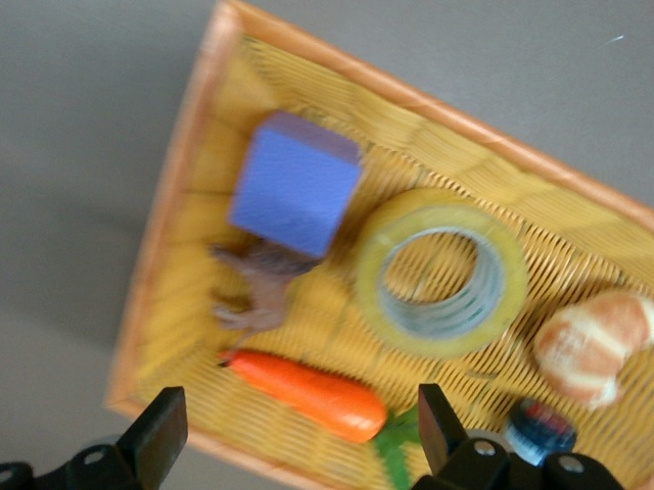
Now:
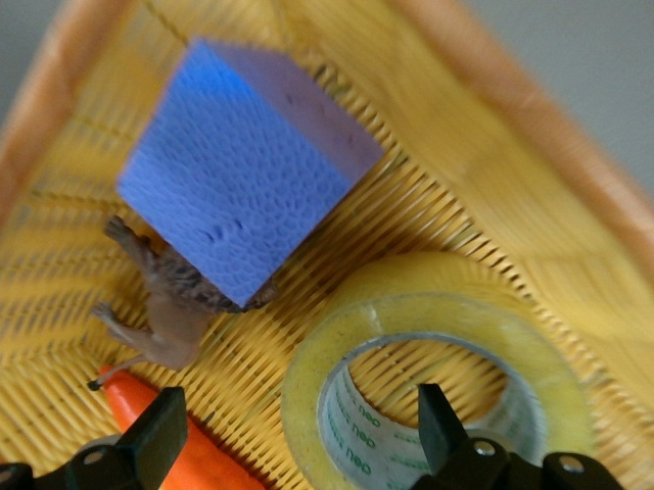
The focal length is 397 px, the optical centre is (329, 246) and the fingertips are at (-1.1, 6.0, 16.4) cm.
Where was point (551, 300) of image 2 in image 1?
[481, 193]
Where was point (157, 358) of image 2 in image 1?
[265, 324]
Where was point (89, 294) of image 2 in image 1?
[201, 306]
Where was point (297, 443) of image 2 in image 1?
[375, 326]
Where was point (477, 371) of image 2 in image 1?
[458, 252]
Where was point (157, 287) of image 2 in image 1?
[253, 276]
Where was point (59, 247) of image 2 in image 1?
[185, 277]
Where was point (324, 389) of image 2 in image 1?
[378, 288]
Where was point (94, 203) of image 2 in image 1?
[199, 241]
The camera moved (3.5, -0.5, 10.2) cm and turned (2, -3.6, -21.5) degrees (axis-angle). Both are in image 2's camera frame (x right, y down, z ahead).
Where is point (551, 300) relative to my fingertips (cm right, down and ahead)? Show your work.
Match in image 1: (481, 193)
Lens distortion: small
Corrected for the turn = (481, 193) rotated by (-2, 3.6, 21.5) degrees = (516, 271)
Parallax in x = 516 − 551 = -35 px
Pixels from centre = 516 − 329 = 187 px
Depth = (focal length × move right − pixels from centre × move ahead) ÷ parallax = (397 × 3.5 − 187 × 10.2) ÷ (-35) = (1389.5 − 1907.4) ÷ (-35) = -517.9 ÷ (-35) = 14.8 cm
Right of the camera = (x − centre x) × depth ÷ focal length = (551 − 329) × 14.8 ÷ 397 = 8.3 cm
Down from the camera = (y − centre y) × depth ÷ focal length = (300 − 246) × 14.8 ÷ 397 = 2.0 cm
Offset = (right, down, depth) − fingertips = (8.3, 2.0, 14.8) − (-1.1, 6.0, 16.4) = (9.4, -4.0, -1.6) cm
Would closing now pinch that exact spot? no
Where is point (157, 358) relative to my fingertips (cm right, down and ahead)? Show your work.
Match in image 1: (265, 324)
Lens distortion: small
Corrected for the turn = (265, 324) rotated by (-2, 3.6, 21.5) degrees = (263, 313)
Parallax in x = 263 − 157 = 106 px
Pixels from centre = 263 − 329 = -66 px
Depth = (focal length × move right − pixels from centre × move ahead) ÷ parallax = (397 × 3.5 − (-66) × 10.2) ÷ 106 = (1389.5 − (-673.2)) ÷ 106 = 2062.7 ÷ 106 = 19.5 cm
Right of the camera = (x − centre x) × depth ÷ focal length = (157 − 329) × 19.5 ÷ 397 = -8.4 cm
Down from the camera = (y − centre y) × depth ÷ focal length = (358 − 246) × 19.5 ÷ 397 = 5.5 cm
Offset = (right, down, depth) − fingertips = (-8.4, 5.5, 19.5) − (-1.1, 6.0, 16.4) = (-7.3, -0.5, 3.1) cm
Would closing now pinch that exact spot? no
